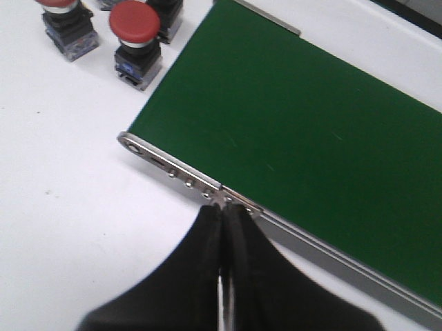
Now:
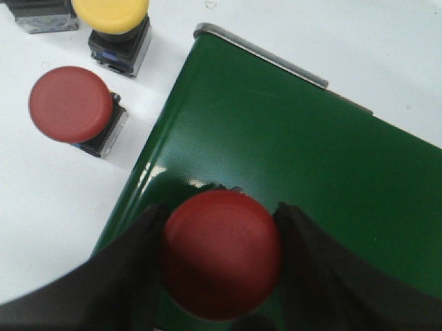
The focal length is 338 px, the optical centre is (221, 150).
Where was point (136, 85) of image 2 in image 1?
[169, 48]
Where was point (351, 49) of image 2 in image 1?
[325, 44]
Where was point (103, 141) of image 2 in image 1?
[145, 66]
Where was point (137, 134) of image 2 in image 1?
hidden
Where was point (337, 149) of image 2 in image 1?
[307, 73]
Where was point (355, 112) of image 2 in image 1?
[320, 52]
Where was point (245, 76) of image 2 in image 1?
[246, 22]
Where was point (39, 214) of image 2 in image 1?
[89, 121]
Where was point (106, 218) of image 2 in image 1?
hidden
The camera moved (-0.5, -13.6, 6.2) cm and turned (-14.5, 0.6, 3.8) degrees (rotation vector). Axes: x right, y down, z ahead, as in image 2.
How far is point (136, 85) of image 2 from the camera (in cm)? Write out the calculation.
Same point in image 1: (169, 48)
Lens distortion: small
Corrected for the turn = (169, 48) rotated by (14.5, -0.6, -3.8) degrees = (148, -51)
Shift in y = -51 - 85 = -136 px
Pixels from centre = -51 - 150 = -201 px
Depth = (focal length × move down - pixels from centre × move ahead) / shift = (338 × (-13.6) - (-201) × 6.2) / (-136) = (-4596.8 - (-1246.2)) / (-136) = -3350.6 / (-136) = 24.6 cm
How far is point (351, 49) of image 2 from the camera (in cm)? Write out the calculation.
Same point in image 1: (325, 44)
Lens distortion: small
Corrected for the turn = (325, 44) rotated by (14.5, -0.6, -3.8) degrees = (323, -68)
Shift in y = -68 - 49 = -117 px
Pixels from centre = -68 - 150 = -218 px
Depth = (focal length × move down - pixels from centre × move ahead) / shift = (338 × (-13.6) - (-218) × 6.2) / (-117) = (-4596.8 - (-1351.6)) / (-117) = -3245.2 / (-117) = 27.7 cm
